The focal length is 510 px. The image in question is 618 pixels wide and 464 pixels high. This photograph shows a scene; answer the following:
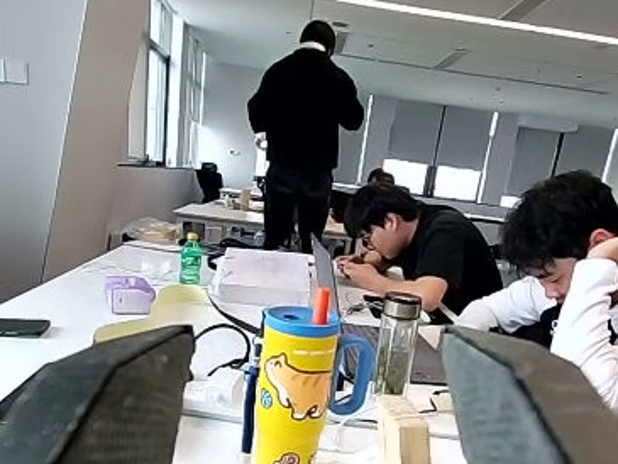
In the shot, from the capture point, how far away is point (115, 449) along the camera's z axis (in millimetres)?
67

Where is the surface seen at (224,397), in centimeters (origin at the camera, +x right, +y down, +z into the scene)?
(-11.9, 23.2, 69.5)

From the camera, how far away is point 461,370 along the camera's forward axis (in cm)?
8.5

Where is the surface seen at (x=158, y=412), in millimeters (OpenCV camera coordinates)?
(-25, 30, 81)

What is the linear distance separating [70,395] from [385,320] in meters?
0.791

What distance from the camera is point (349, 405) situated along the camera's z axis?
0.590 meters

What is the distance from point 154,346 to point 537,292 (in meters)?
1.264

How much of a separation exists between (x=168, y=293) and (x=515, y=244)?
758mm

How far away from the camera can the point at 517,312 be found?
4.039 ft

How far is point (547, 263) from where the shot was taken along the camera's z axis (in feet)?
3.277

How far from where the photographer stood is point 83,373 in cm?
6.9

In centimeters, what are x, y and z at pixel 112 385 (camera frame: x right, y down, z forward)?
(-2.7, 2.1, 6.8)

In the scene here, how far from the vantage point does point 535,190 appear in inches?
40.30

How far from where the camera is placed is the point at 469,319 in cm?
127.1

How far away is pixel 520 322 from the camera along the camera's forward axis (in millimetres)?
1232
